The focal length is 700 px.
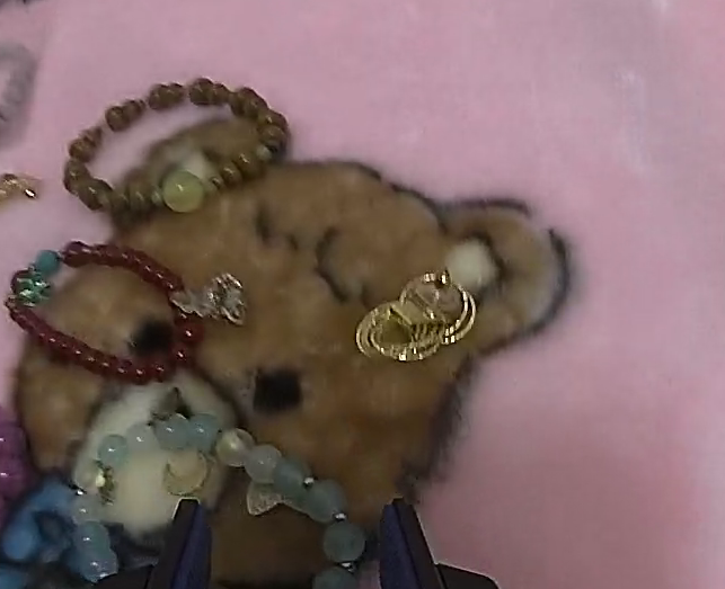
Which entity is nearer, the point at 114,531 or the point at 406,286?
the point at 114,531

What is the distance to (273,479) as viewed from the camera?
141 millimetres

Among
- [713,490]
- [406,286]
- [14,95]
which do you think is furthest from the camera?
[14,95]

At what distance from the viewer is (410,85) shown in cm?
20.1

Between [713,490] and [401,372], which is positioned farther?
[401,372]

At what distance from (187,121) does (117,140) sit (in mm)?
26

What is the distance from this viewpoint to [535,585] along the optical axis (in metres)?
0.117

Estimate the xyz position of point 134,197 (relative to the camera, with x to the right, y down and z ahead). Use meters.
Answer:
(-0.066, -0.029, 0.193)

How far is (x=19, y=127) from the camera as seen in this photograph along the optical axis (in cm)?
23.9

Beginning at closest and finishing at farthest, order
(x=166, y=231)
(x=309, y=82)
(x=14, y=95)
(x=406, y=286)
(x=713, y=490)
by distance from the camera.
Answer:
(x=713, y=490), (x=406, y=286), (x=166, y=231), (x=309, y=82), (x=14, y=95)

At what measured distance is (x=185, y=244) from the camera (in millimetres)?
185

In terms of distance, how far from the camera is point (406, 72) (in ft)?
0.665

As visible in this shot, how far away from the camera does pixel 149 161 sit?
0.208 meters

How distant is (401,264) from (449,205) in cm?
2.2

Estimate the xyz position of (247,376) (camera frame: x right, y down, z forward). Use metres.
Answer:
(-0.026, 0.019, 0.158)

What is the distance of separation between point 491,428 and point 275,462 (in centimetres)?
4.6

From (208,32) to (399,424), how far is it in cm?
16.8

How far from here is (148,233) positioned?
0.625 feet

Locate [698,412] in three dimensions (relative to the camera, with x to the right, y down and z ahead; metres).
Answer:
(0.069, 0.023, 0.129)

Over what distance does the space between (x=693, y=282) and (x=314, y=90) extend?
124 mm

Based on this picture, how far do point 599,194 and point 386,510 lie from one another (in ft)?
0.322

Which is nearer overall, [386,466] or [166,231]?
[386,466]

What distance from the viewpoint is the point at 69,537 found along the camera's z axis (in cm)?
14.1
